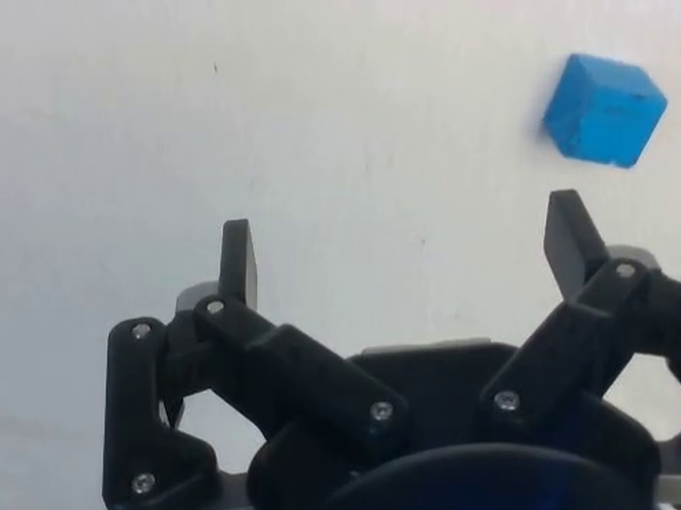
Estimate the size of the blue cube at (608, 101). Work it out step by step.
True size ≈ 6.8 cm
Endpoints: (584, 159), (625, 63)
Apparent size = √((625 − 584)² + (159 − 63)²) = 104 px
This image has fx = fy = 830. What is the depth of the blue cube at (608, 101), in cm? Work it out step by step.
Distance from the camera = focal length × true size ÷ apparent size = 830 × 6.8 ÷ 104 = 54.3 cm
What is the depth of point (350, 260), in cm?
64.1
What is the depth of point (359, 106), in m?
0.560
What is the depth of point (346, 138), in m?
0.574
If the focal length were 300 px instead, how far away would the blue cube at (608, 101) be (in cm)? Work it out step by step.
Distance from the camera = focal length × true size ÷ apparent size = 300 × 6.8 ÷ 104 = 19.6 cm
